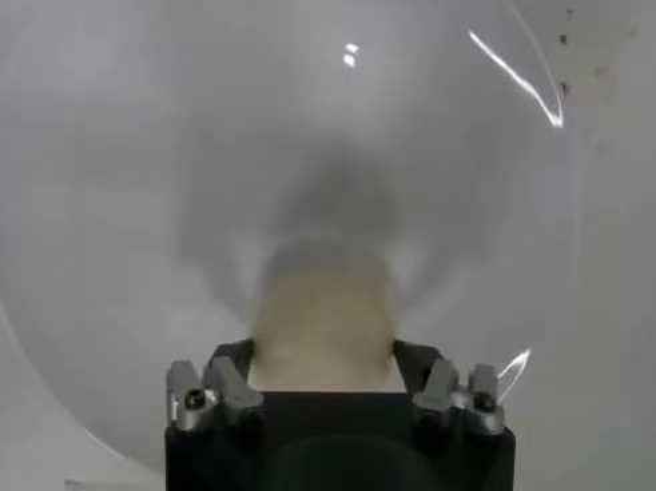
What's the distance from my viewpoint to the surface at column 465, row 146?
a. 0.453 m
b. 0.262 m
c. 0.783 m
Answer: b.
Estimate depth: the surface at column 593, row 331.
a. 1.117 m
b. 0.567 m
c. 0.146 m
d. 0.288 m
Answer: d.
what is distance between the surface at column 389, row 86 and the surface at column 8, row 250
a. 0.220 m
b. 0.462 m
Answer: a.
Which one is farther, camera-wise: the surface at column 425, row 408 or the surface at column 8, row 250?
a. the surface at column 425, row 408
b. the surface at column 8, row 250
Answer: b.
